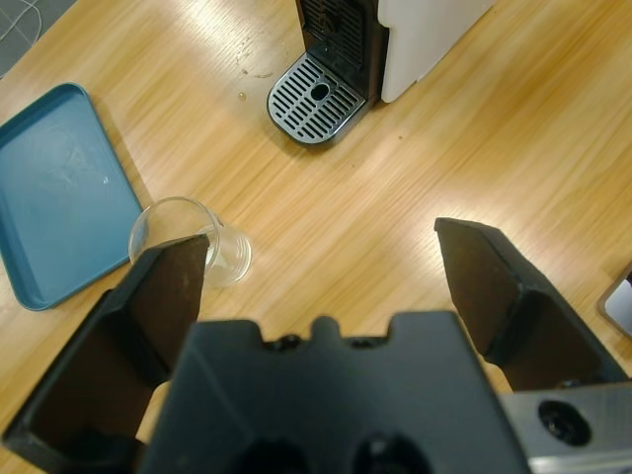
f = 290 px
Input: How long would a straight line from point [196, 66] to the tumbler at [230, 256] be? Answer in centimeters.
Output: 24.2
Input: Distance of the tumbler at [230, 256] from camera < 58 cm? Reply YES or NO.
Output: YES
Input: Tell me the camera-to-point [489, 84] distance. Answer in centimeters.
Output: 29.9
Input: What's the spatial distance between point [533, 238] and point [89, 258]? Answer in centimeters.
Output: 45.8
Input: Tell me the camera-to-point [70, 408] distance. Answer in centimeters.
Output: 5.8
